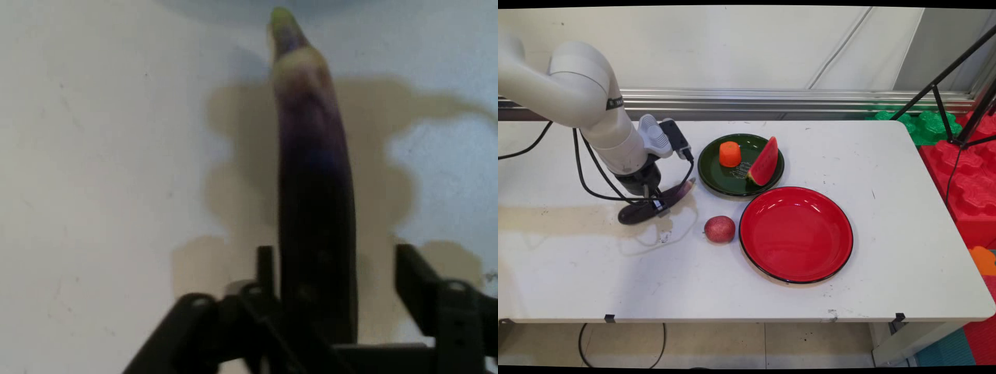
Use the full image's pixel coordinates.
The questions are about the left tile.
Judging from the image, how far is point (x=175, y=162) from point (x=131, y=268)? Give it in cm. 6.3
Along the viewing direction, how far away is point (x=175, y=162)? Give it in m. 0.242
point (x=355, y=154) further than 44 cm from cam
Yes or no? no
